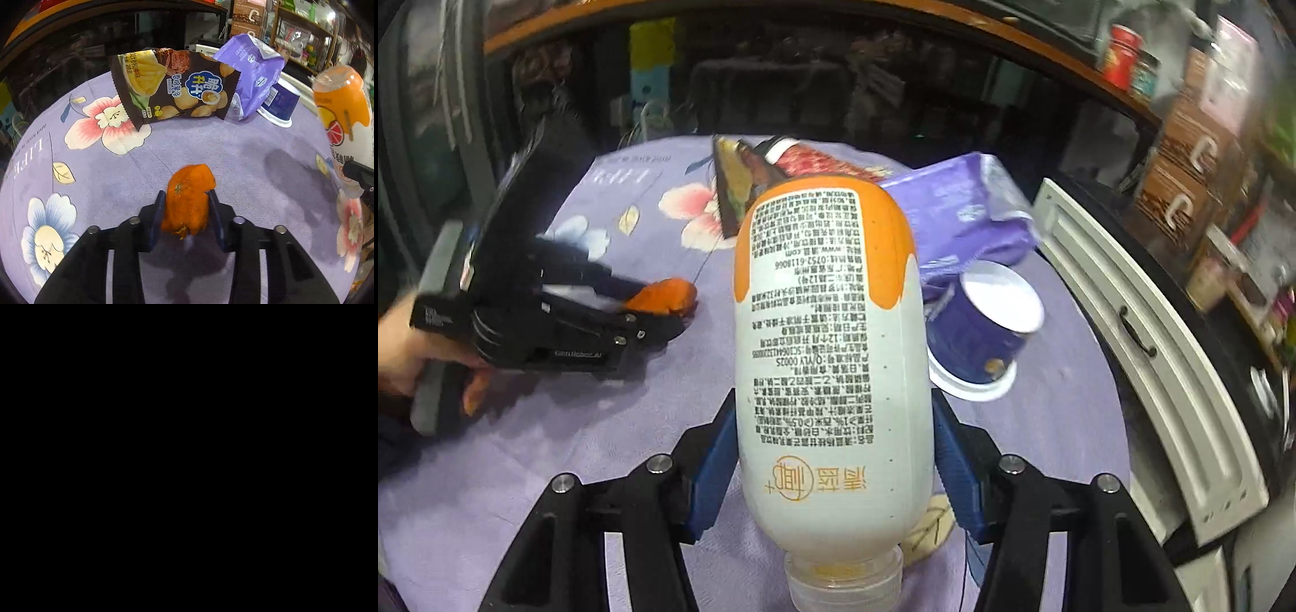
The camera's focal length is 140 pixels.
In terms of distance to the camera, between the orange peel at 189,182 and the brown chip bag at 175,91 the larger belongs to the brown chip bag.
Looking at the tipped purple cup at 280,102 and the purple flowered tablecloth at 93,175, the camera sits closer to the purple flowered tablecloth.
The crumpled purple bag at 255,70 and point 114,60 differ in depth, and the closer of them is point 114,60.
By my estimate, point 240,175 is 14.2 centimetres from the camera.
The straight-line distance between the brown chip bag at 175,91 and the purple flowered tablecloth at 93,175 is 13.0 centimetres.
The distance from the camera to point 307,165 is 15.3 centimetres.
Comparing point 275,125 and point 151,72, the smaller distance from the camera belongs to point 151,72.
